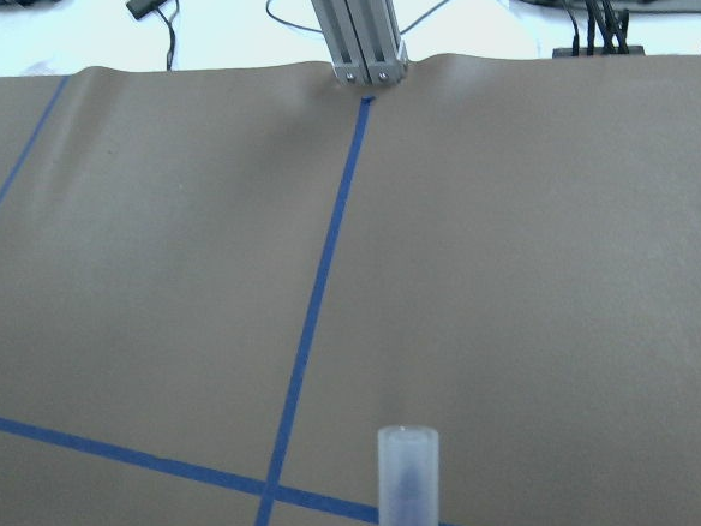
What depth would a depth sensor at the camera report for the point at (509, 395)? Reply in plain English. Answer: Roughly 409 mm from the viewpoint.
How far away from the viewer does the point at (291, 270) sit? Reply in plain English. Answer: The camera is 540 mm from the point at (291, 270).
Where along the depth axis is the point at (562, 9), counting from the camera? Reply in plain English. Answer: Depth: 706 mm.
please estimate depth for the point at (603, 512)
Reply in plain English. Answer: 350 mm or so.
I'm trying to figure out if the point at (540, 167) or the point at (629, 521) is closer to the camera. Which? Reply in plain English. Answer: Looks like the point at (629, 521).
Where along the depth axis is the point at (540, 115), counting from the camera? Reply in plain English. Answer: Roughly 544 mm from the viewpoint.
